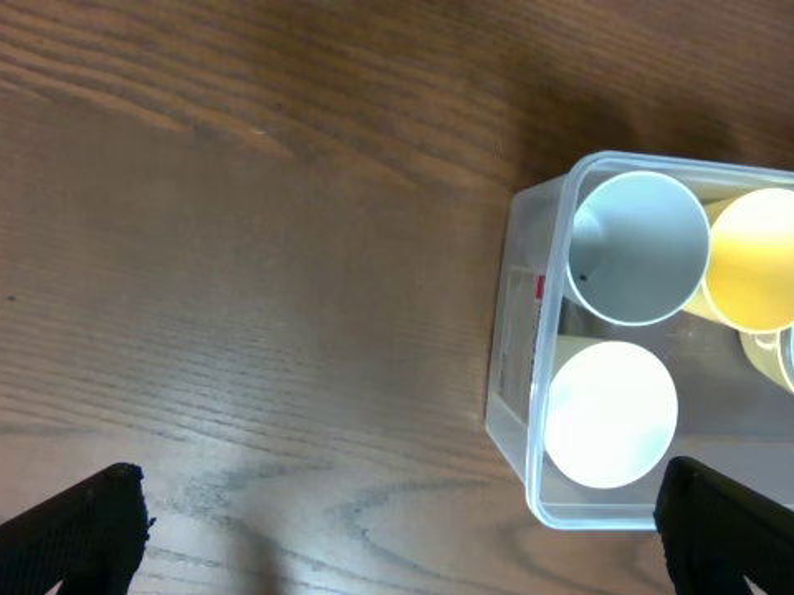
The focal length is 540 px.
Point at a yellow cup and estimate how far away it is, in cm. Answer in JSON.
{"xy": [763, 286], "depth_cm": 30.3}
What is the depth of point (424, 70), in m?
0.32
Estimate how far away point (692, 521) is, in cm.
8.4
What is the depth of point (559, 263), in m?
0.25
